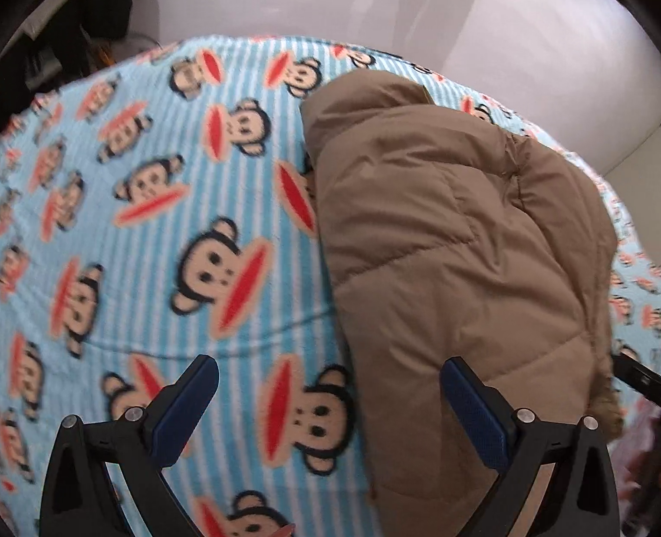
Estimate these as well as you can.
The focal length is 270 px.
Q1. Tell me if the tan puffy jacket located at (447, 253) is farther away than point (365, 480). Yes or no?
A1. no

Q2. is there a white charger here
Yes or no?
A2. no

